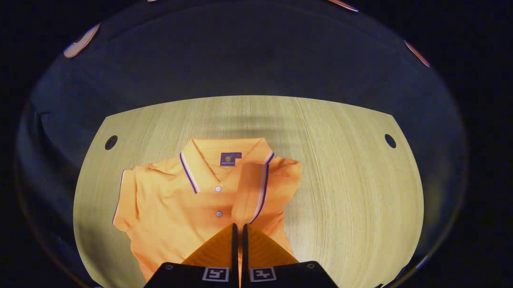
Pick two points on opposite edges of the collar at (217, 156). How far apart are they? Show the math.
True span ≈ 17.3 cm
Edge pixels: (183, 169), (264, 139)
Span in pixels = √((264 - 183)² + (169 - 139)²) = 86 px
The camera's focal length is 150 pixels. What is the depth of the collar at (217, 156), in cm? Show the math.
Distance = focal length · true span / span in pixels = 150 · 17.3 / 86 = 30.2 cm
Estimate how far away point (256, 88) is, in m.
0.357
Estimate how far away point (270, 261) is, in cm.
8.2
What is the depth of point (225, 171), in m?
0.279
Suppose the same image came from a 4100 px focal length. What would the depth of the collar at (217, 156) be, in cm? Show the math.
Distance = focal length · true span / span in pixels = 4100 · 17.3 / 86 = 824.8 cm
